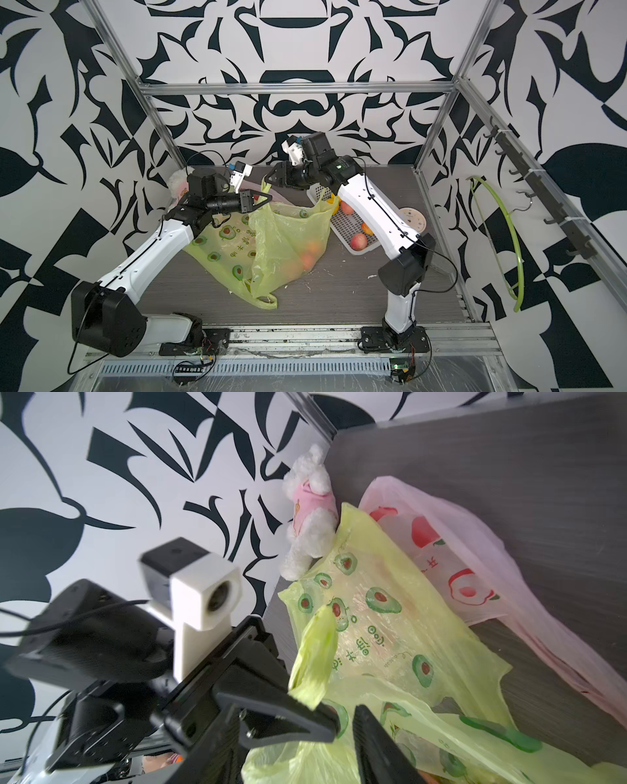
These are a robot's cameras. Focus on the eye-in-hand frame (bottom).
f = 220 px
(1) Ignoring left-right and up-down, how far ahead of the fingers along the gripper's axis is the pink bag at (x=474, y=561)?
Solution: The pink bag at (x=474, y=561): 8 in.
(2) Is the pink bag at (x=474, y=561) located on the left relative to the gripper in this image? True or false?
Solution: false
